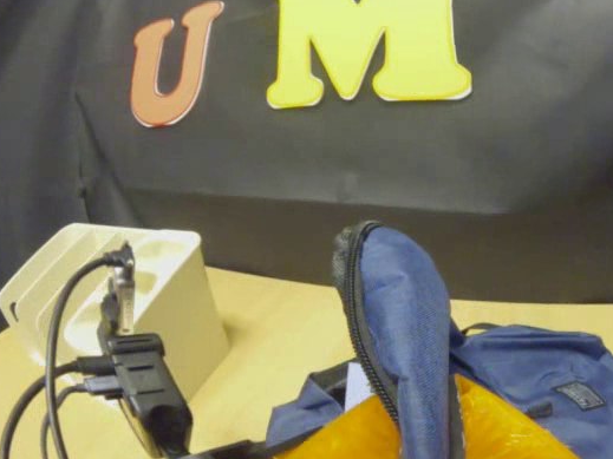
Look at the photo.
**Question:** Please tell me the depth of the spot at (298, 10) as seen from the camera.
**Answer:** Estimated at 579 mm.

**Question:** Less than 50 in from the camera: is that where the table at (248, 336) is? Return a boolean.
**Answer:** True

